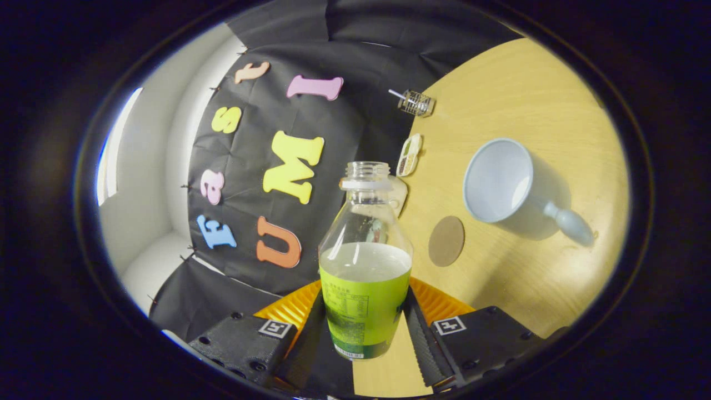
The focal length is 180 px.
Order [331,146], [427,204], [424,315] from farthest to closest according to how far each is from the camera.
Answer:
[331,146] > [427,204] > [424,315]

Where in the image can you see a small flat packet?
(410, 155)

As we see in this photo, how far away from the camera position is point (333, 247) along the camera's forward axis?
99 millimetres

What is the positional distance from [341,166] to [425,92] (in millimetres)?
604

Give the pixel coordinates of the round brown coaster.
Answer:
(446, 241)

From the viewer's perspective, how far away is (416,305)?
0.09 m

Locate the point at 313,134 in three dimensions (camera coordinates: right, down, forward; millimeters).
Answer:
(-222, -371, 754)

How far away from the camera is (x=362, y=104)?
699mm

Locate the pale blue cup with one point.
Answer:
[497,180]

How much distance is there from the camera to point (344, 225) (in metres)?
0.10

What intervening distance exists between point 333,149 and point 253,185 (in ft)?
1.59

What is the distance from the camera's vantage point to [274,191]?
2.754 feet

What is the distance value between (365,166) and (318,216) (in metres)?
0.79

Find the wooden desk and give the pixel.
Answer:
[522,100]

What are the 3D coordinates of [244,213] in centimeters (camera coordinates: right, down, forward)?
(-66.9, 6.5, 87.4)

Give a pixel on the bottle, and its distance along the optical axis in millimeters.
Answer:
(364, 266), 90 millimeters

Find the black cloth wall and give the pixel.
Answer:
(355, 50)

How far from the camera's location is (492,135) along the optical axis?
0.24 m

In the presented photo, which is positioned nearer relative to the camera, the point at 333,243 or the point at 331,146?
the point at 333,243

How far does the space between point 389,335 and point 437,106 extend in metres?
0.74

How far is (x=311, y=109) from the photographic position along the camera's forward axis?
2.342ft

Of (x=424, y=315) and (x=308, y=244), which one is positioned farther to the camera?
(x=308, y=244)

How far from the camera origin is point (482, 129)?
0.27m
